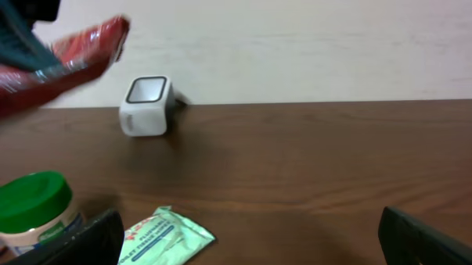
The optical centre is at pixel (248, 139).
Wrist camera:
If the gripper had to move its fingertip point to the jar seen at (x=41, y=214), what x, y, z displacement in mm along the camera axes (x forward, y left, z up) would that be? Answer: 138, 191, -35
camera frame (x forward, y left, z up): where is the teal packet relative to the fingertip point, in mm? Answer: 168, 85, -68
